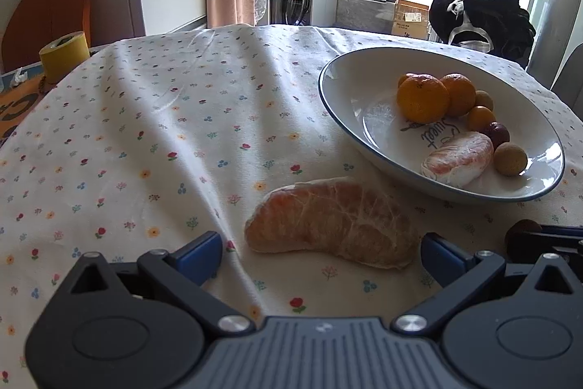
> Determine whether the peeled citrus segment is narrower than 2 centimeters. Answer yes or no.
No
> In the real world, how long is the peeled citrus segment, in cm? Roughly is fine.
About 9 centimeters
> If you measured from the camera, would the peeled citrus segment or the tablecloth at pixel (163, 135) be closer?
The peeled citrus segment
> If I drew a straight line from the tablecloth to the peeled citrus segment at pixel (332, 227), how long would it be, in cm? Roughly is fine.
About 14 centimeters
